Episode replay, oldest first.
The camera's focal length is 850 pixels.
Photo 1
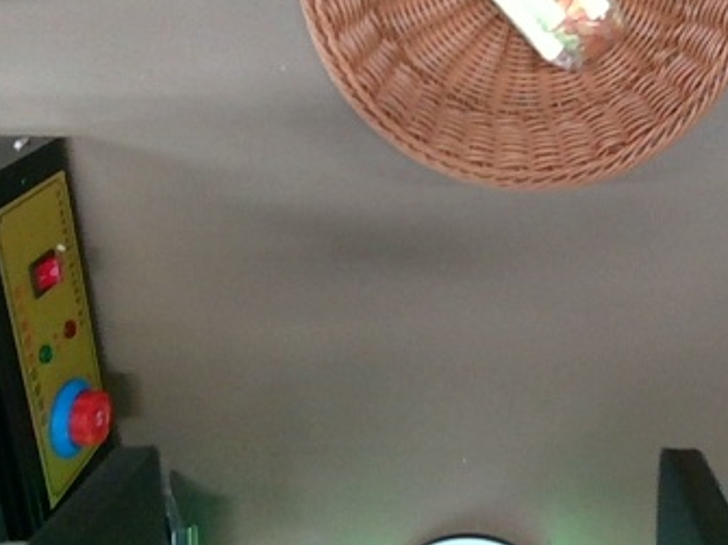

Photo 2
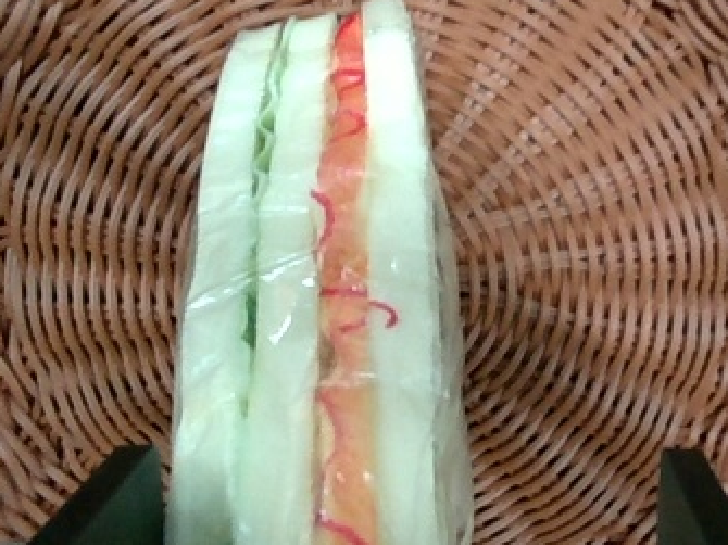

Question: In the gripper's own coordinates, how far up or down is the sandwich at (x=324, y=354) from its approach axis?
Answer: Up: 2.4 centimeters.

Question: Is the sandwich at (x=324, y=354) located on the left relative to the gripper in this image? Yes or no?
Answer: Yes.

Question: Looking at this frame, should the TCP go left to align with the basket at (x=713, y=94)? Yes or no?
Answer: No.

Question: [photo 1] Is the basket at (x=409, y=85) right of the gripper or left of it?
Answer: Left.

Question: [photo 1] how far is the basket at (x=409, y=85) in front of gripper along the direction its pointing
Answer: 43.3 centimeters.

